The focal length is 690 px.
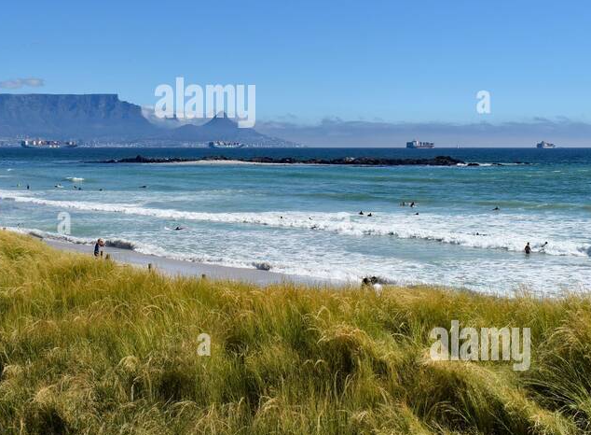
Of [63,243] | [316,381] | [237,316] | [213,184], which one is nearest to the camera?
[316,381]

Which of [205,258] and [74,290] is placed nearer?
[74,290]

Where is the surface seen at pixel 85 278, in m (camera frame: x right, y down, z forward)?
(-2.63, 0.77, 8.43)

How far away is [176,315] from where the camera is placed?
22.2 ft

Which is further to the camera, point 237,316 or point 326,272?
point 326,272

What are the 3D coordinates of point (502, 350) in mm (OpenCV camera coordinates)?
(1606, 1029, 5846)

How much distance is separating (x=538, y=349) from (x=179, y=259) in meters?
20.7

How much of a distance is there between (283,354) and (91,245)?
2444cm

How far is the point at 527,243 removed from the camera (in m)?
30.7

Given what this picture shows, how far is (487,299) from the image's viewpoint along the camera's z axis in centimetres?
755

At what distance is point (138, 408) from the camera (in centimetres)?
489

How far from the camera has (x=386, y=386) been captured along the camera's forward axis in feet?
17.0

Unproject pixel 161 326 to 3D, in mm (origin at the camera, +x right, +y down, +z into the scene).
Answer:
(-1250, 1001, 6391)

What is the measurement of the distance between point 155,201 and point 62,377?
5043cm

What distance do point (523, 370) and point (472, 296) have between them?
2.40 meters

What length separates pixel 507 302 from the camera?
23.1 feet

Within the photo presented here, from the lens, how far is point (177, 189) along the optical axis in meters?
67.7

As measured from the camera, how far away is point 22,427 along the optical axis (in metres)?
4.55

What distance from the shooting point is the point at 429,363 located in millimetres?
5228

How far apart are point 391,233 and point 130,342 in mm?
29076

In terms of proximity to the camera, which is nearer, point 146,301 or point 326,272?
point 146,301

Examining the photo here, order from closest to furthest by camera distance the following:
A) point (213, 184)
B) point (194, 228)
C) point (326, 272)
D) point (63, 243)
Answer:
1. point (326, 272)
2. point (63, 243)
3. point (194, 228)
4. point (213, 184)

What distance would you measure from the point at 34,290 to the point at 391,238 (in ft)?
86.4
